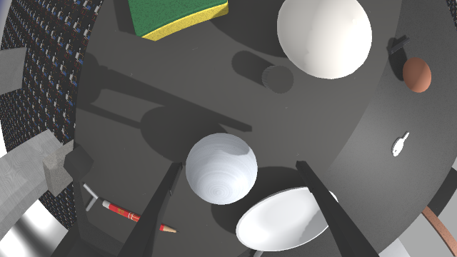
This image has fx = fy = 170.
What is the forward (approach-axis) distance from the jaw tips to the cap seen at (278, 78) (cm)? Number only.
1.5
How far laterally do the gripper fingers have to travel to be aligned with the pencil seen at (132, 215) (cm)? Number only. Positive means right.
-15.1
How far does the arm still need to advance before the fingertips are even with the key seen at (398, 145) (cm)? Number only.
2.5
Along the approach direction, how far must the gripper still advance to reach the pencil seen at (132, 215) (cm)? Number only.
3.0
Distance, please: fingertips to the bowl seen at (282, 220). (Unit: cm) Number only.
13.2
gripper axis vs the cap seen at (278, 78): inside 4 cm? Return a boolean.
False
